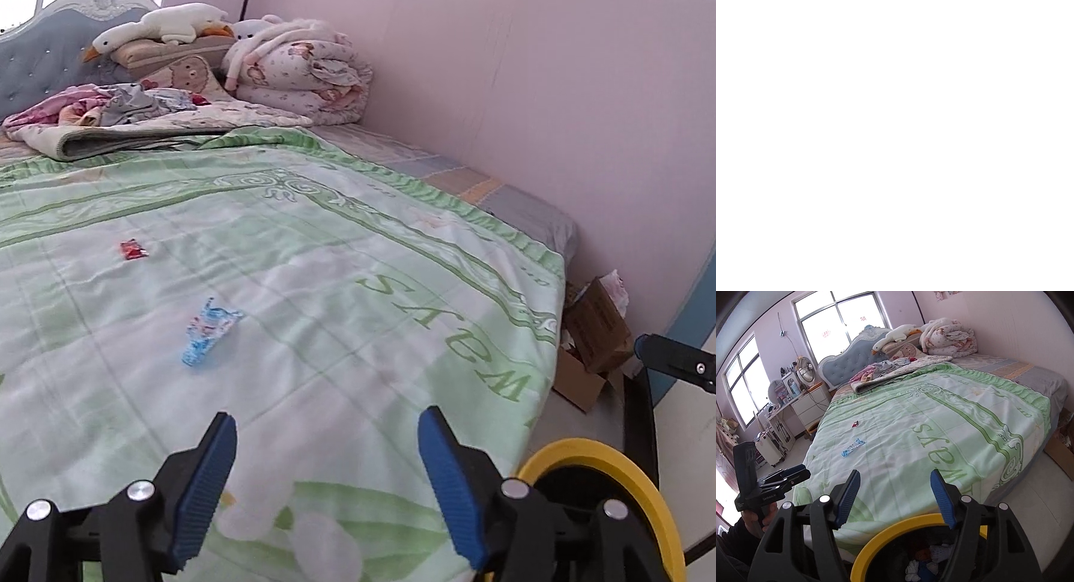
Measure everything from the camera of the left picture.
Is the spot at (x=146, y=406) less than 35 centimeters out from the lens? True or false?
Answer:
true
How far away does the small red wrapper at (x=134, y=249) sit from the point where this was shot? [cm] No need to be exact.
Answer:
36 centimeters
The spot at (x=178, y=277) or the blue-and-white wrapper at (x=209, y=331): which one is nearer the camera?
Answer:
the blue-and-white wrapper at (x=209, y=331)
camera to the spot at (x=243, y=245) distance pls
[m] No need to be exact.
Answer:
0.43 meters
